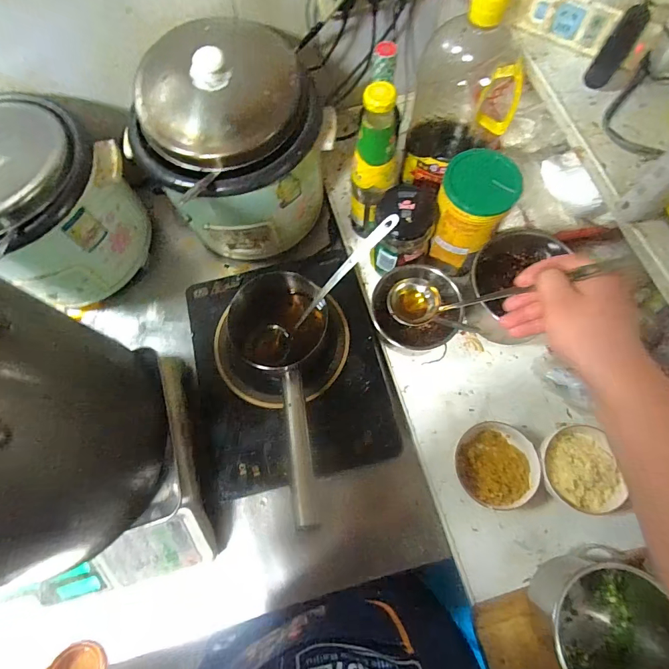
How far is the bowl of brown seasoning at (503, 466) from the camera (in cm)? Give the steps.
Edge pixels: (497, 422), (497, 510)
Physical size ≈ 12.5 cm
Size in pixels = 510 - 422 = 88 px
Focal length ≈ 390 px
Depth = focal length · physical size / size in pixels = 390 · 12.5 / 88 = 55.4 cm
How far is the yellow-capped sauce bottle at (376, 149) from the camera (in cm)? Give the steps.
Edge pixels: (371, 82), (368, 233)
Physical size ≈ 21.6 cm
Size in pixels = √((371 - 368)² + (233 - 82)²) = 151 px
Depth = focal length · physical size / size in pixels = 390 · 21.6 / 151 = 55.8 cm
